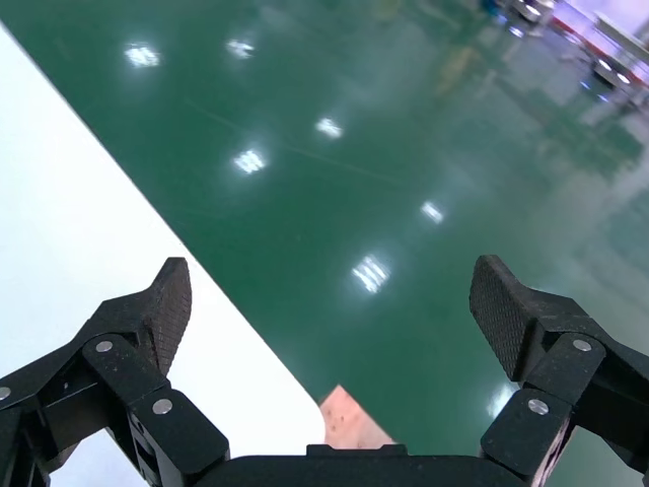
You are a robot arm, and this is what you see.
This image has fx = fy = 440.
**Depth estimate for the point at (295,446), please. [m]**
0.507 m

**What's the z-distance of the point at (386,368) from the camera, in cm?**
62.9 cm

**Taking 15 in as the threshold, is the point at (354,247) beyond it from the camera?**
yep

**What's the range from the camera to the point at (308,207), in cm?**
74.9 cm

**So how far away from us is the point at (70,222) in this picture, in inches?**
22.3 in

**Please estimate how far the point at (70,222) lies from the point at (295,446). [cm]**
40.5 cm

